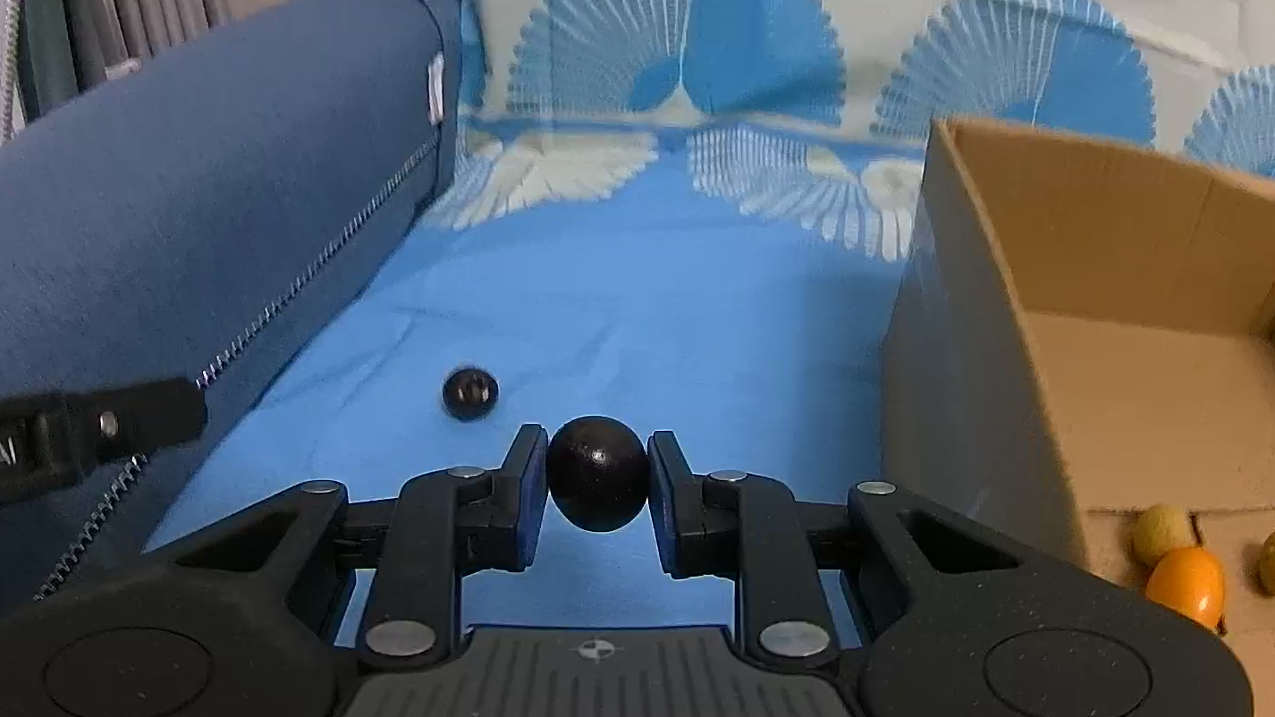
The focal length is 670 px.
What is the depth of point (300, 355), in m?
0.367
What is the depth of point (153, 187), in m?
0.265
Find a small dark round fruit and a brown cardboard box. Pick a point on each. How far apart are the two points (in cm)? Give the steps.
Small dark round fruit: at (468, 396), depth ≈ 30.8 cm
Brown cardboard box: at (1104, 343), depth ≈ 27.9 cm
Difference in the image plane ≈ 33.0 cm
Depth difference = 30.8 − 27.9 = 2.9 cm
Distance = √(difference in the image plane² + depth difference²) = √(33.0² + 2.9²) = 33.1 cm
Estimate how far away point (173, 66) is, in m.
0.328
